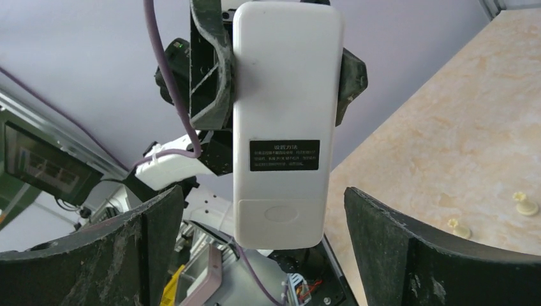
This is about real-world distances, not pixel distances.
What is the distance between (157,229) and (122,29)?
2.269 ft

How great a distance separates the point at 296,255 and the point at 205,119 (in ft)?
1.49

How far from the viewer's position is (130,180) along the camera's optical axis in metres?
0.48

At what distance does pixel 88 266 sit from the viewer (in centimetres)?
7.0

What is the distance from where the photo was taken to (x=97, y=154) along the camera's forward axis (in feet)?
2.43

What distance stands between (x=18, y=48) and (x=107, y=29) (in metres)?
0.21

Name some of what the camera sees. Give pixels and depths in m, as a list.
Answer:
- remote [284,121]: 0.143 m

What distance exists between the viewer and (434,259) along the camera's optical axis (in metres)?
0.07

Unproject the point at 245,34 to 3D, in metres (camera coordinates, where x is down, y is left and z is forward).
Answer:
(-0.057, 0.012, 0.131)

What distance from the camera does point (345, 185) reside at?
0.73 metres

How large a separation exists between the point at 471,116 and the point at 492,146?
0.10 metres

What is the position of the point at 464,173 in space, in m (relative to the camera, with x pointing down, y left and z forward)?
(0.034, -0.359, 0.505)

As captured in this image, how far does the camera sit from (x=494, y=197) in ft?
1.44

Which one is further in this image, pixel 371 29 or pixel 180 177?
pixel 371 29

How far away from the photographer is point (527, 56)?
0.56 metres

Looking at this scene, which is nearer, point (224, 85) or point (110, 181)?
point (224, 85)

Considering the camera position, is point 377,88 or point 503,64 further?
point 377,88

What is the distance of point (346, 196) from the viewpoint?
0.480ft
